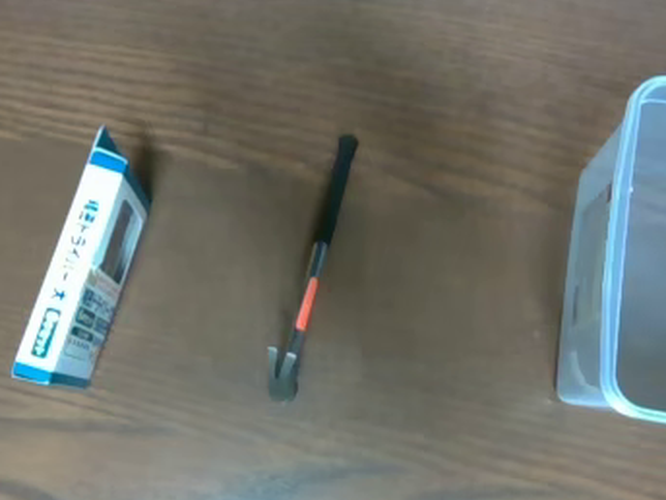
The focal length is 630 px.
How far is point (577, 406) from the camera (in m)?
0.404
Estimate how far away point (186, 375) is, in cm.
41.1
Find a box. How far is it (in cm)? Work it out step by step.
Position in the image: (91, 262)
Edge pixels: (47, 384), (127, 166)
Size in the image = sqrt((127 - 47)^2 + (384 - 166)^2) = 232 px
True size ≈ 12.9 cm
Distance = focal length * true size / size in the image = 630 * 12.9 / 232 = 35.0 cm
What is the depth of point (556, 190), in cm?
42.9
